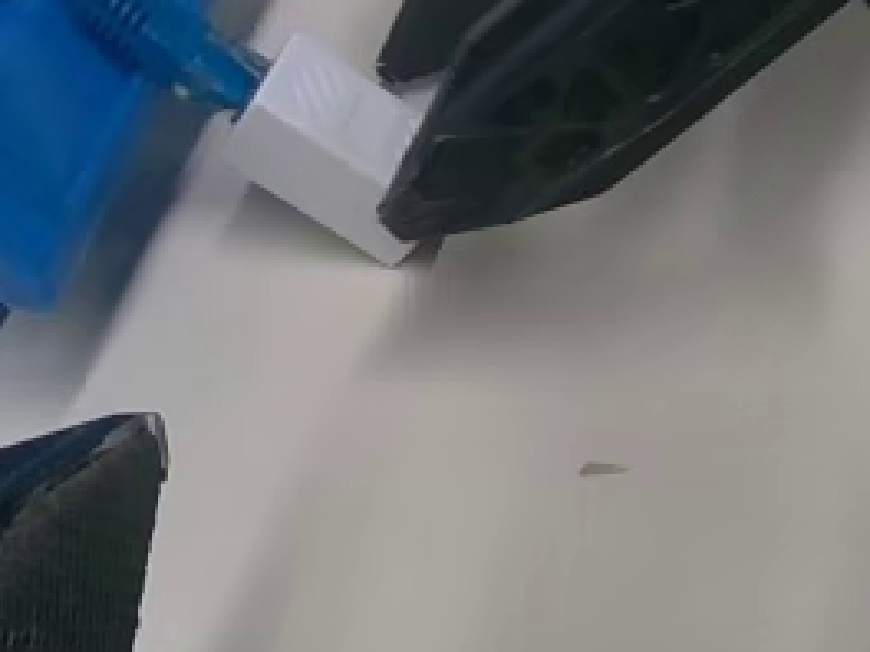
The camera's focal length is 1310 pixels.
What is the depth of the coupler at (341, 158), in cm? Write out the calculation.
Physical span ~ 2.4 cm
Opposite edges: (306, 215), (384, 89)
Apparent span = sqrt((384 - 306)**2 + (215 - 89)**2) = 148 px
Distance from the camera = focal length * physical span / apparent span = 1310 * 2.4 / 148 = 21.2 cm
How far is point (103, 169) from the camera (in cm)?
19.9
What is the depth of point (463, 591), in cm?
18.1
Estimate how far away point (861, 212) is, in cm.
22.8
